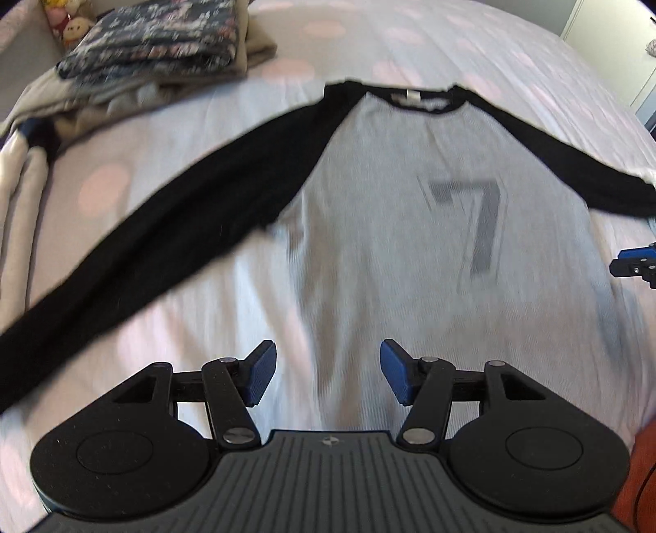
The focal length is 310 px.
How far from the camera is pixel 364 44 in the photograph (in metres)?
0.389

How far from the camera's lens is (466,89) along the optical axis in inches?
13.36

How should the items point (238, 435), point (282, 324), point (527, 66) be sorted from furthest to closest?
1. point (527, 66)
2. point (282, 324)
3. point (238, 435)

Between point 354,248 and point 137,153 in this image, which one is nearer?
point 354,248

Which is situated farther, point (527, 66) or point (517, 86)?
point (527, 66)

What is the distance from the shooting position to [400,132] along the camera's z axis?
298 millimetres

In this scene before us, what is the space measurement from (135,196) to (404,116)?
0.305 meters

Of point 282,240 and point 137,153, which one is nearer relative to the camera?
point 282,240

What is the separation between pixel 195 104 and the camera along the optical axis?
307 millimetres

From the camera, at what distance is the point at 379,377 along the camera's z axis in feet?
0.685

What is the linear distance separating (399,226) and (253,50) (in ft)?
1.060

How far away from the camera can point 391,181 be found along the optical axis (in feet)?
0.883

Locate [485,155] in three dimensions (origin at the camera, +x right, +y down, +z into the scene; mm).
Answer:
(176, -137, 297)

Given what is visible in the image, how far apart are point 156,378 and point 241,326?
5.36 inches

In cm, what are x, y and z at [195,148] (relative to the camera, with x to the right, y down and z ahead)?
(-14.1, -13.3, 28.0)

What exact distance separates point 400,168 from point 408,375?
0.742 feet

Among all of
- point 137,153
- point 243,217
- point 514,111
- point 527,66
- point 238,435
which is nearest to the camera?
point 238,435

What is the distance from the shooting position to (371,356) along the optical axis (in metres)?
0.214

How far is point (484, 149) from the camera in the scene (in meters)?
0.300

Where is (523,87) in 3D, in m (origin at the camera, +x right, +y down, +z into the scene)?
(0.352, -0.342, 0.394)

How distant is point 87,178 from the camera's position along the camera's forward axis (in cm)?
26.3

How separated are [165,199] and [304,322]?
17.0 centimetres

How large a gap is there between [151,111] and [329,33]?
31.8cm
